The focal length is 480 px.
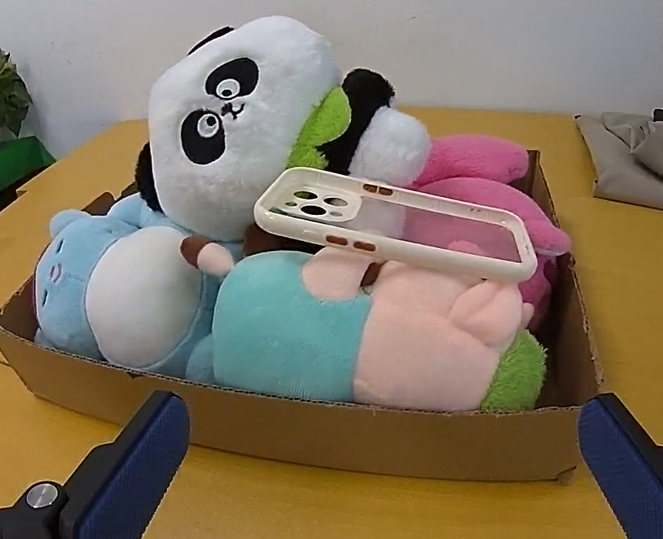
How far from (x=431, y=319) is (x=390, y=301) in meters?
0.021

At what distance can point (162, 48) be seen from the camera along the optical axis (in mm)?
909

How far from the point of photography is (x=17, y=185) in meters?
1.064

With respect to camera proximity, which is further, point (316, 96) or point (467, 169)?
point (467, 169)

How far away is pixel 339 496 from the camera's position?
10.19 inches

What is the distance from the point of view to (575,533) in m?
0.214

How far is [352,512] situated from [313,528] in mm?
25

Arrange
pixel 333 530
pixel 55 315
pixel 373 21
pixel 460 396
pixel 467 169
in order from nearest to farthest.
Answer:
pixel 460 396 < pixel 333 530 < pixel 55 315 < pixel 467 169 < pixel 373 21

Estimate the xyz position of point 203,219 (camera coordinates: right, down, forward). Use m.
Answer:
(-0.079, -0.030, 0.283)

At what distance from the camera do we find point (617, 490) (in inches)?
2.96

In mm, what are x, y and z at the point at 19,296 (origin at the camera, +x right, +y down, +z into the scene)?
(-261, 24, 330)

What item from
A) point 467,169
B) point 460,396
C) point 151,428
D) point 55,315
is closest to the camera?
point 151,428

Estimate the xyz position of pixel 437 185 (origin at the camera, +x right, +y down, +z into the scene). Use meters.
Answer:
(0.076, -0.061, 0.329)

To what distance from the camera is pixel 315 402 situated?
22.2 cm

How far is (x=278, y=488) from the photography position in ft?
0.874

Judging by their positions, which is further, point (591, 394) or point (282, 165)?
point (282, 165)

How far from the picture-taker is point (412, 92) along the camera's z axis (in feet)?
2.836

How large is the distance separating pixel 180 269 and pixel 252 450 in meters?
0.120

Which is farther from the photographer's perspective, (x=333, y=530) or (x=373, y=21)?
(x=373, y=21)

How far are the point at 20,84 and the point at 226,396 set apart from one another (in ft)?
4.031

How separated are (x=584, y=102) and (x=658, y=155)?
0.340 m

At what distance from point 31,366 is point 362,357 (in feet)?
0.829

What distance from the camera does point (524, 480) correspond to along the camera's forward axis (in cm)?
24.9
